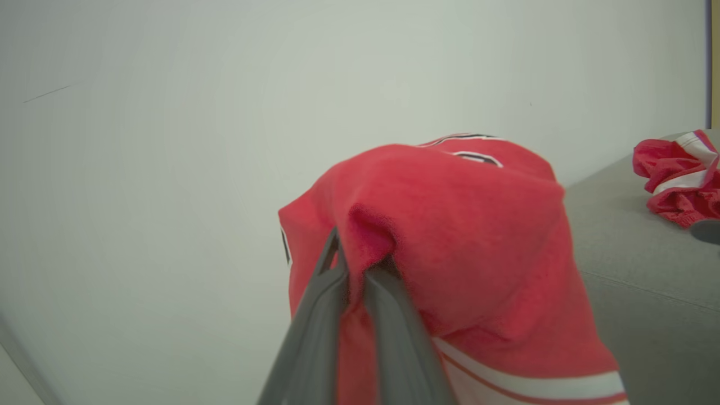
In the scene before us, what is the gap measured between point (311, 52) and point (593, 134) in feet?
2.770

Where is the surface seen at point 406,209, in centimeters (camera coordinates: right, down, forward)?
(1.3, 0.3, 7.8)

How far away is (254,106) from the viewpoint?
465 mm

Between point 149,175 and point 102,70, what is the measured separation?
0.531ft

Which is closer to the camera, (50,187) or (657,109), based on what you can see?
(50,187)

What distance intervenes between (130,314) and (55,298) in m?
0.106

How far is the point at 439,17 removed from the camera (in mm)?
567

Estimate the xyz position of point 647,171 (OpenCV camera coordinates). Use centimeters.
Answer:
(49.2, -4.6, 45.6)

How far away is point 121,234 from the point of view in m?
0.419

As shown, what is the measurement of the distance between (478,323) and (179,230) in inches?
19.21

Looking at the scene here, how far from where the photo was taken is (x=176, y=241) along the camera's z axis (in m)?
0.451

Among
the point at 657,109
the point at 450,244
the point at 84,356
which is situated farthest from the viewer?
the point at 657,109

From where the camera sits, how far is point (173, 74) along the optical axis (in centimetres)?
41.3

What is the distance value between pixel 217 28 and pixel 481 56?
1.763 feet

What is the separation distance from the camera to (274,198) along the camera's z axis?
19.66 inches

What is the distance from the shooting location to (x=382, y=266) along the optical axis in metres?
0.085

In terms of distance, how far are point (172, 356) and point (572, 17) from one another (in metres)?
1.192

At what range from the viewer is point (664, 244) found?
385 millimetres

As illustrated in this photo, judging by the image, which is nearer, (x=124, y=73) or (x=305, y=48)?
(x=124, y=73)

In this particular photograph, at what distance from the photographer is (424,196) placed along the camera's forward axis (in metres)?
0.081

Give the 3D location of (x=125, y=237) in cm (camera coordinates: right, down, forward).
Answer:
(-36.6, 6.2, 42.2)

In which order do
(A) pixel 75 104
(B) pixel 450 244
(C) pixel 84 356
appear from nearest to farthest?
(B) pixel 450 244 → (A) pixel 75 104 → (C) pixel 84 356

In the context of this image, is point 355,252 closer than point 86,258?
Yes
